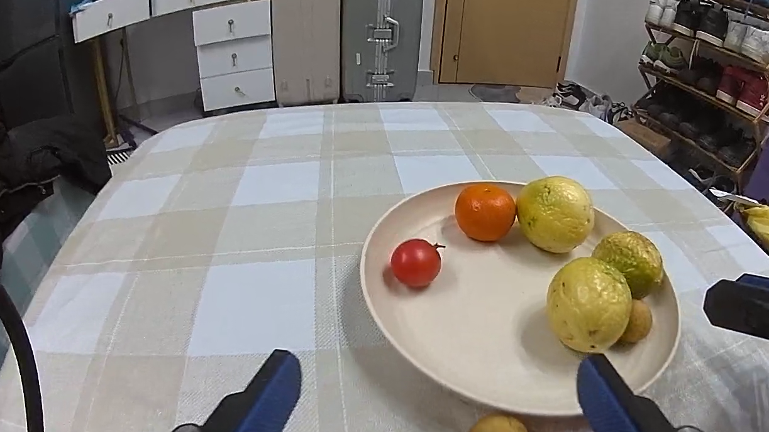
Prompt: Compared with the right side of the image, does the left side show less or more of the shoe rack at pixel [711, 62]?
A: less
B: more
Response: A: less

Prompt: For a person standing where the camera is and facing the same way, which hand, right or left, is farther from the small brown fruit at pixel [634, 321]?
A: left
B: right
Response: A: left

